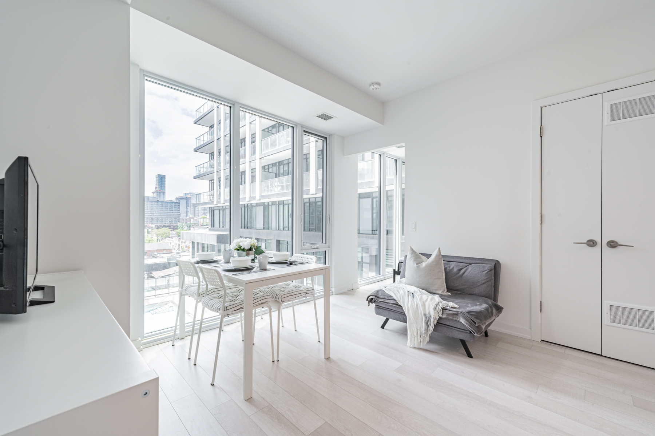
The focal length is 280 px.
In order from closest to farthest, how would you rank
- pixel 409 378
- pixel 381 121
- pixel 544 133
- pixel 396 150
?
pixel 409 378 < pixel 544 133 < pixel 381 121 < pixel 396 150

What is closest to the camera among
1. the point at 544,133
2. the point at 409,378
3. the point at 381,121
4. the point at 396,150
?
the point at 409,378

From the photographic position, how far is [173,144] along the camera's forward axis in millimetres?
2707

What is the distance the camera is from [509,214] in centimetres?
285

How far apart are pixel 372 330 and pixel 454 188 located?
6.12ft

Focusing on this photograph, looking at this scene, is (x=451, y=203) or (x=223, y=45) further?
(x=451, y=203)

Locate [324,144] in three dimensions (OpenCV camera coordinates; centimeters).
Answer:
(-4, -115, 432)

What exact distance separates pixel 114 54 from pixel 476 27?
2.83 meters

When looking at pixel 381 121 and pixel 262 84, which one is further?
pixel 381 121

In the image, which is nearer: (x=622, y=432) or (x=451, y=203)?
(x=622, y=432)

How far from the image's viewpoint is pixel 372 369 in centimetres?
213

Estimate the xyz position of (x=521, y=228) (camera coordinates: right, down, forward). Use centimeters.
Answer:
(194, 10, 278)

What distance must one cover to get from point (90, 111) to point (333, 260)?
323cm

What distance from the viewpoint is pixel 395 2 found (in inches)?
85.4

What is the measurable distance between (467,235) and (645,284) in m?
1.37

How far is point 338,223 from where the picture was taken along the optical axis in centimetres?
427

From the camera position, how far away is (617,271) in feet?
7.45

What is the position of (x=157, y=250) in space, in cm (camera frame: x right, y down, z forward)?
(-159, 30, 261)

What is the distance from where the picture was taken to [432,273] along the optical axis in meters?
2.83

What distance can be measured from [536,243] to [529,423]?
1.68 meters

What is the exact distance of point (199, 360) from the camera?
2.24 meters

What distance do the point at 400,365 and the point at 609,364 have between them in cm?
166

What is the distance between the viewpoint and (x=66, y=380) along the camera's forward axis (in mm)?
475
